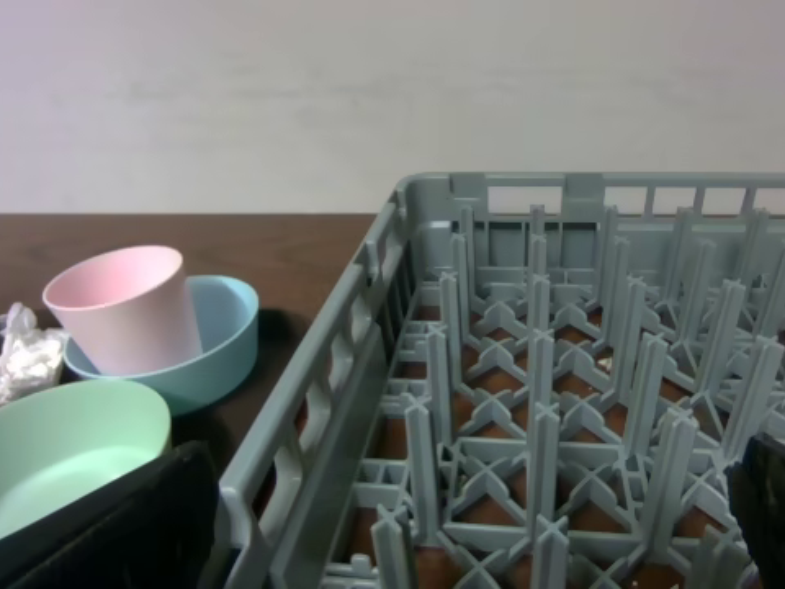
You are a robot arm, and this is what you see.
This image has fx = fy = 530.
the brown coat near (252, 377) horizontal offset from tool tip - Not in this picture.
gripper lateral delta to the rack near (604, 377) - Right by 89 millimeters.
